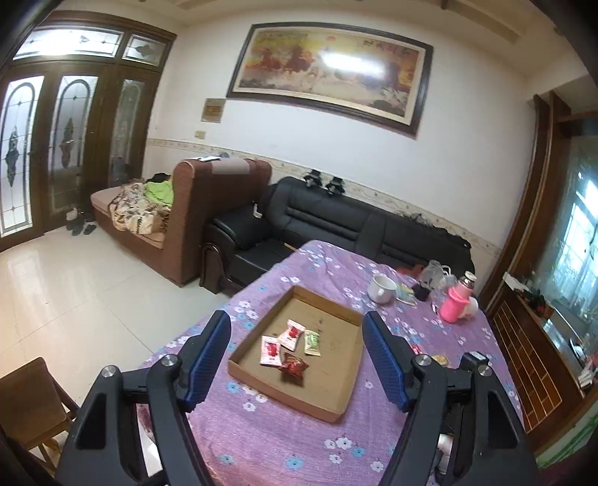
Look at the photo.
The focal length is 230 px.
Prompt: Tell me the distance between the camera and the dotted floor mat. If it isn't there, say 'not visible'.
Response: not visible

Prompt: Give the pixel coordinates of a pale green packet. If it isn't there, say 'not visible'.
Response: (312, 342)

Prompt: Find the distance between the pink sleeved bottle and the camera. If it isn't there, say 'not visible'.
Response: 61.9 centimetres or so.

Prompt: Is the surface at (425, 235) located more distant from the camera compared to the surface at (374, 309)?
Response: yes

